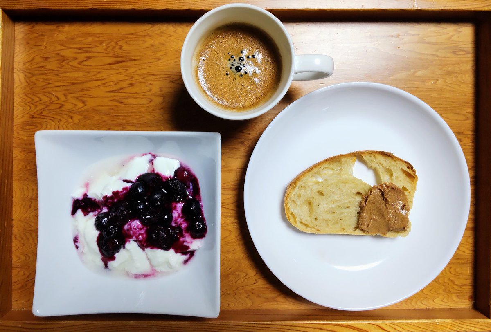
Please tell me the depth of the slice of bread at (x=343, y=192) as seen from the camera. (Unit: cm) Just the number. 39.1
Please tell me the depth of the white coffee mug at (x=276, y=34) as seen from the camera. (Unit: cm) Just the number. 34.3
Please tell me the depth of the white round plate at (x=358, y=253) as seen from the camera. (Unit: cm) Just the number. 39.9
